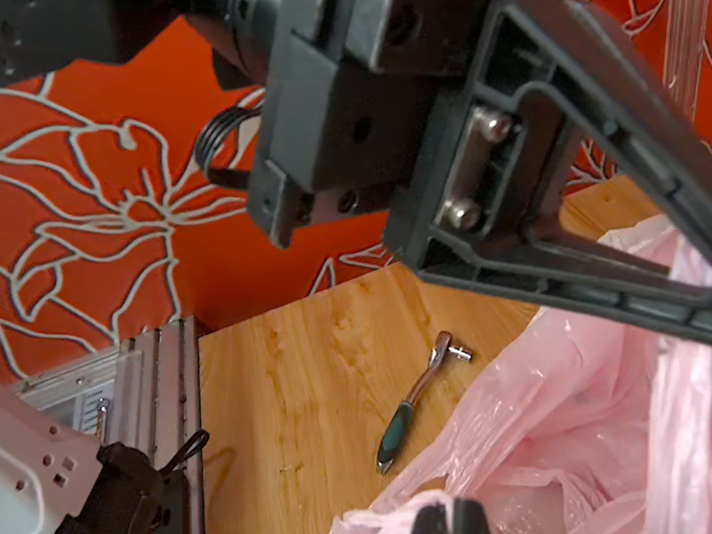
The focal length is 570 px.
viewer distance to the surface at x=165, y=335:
77.4 centimetres
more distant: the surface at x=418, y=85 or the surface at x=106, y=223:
The surface at x=106, y=223
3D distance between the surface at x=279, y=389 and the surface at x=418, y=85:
55.7 centimetres
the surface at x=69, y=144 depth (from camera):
63.4 centimetres
